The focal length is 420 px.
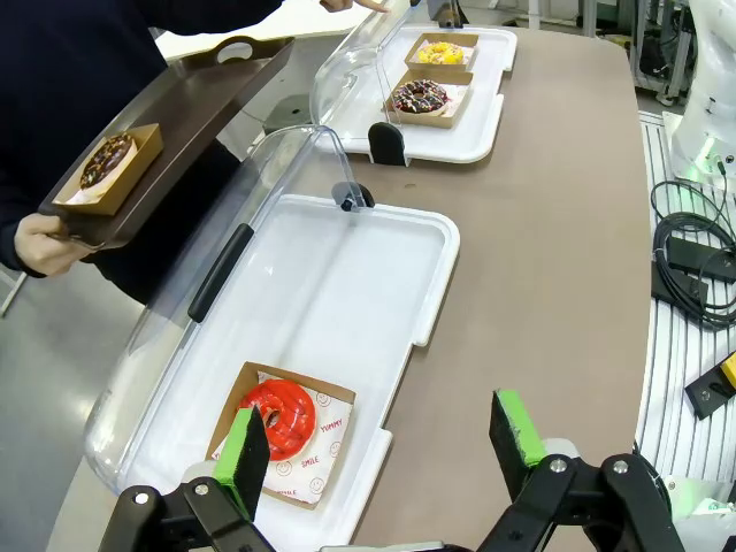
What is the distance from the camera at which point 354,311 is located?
1.659 feet

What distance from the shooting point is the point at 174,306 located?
346mm

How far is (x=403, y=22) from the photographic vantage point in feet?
2.759

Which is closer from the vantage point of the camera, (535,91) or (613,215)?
(613,215)

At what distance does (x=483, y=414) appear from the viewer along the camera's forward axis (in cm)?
41.1

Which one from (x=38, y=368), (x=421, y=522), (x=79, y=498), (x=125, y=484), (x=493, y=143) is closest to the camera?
(x=125, y=484)

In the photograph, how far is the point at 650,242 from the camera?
1.532 ft

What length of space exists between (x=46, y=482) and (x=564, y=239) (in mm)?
2327

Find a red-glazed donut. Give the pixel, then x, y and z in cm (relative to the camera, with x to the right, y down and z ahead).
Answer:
(278,418), at (-9.3, 14.3, 41.5)

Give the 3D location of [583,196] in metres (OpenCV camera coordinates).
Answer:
(0.307, -0.121, 0.528)

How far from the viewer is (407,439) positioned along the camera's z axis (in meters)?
0.414

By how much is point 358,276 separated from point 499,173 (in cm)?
26.3

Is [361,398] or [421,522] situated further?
[361,398]

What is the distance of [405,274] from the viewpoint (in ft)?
1.699

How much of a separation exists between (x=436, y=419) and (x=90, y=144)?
561mm

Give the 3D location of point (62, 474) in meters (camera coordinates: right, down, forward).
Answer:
(-1.463, 0.926, 1.456)

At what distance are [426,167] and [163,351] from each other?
459mm

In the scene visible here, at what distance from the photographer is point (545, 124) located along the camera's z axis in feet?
2.033
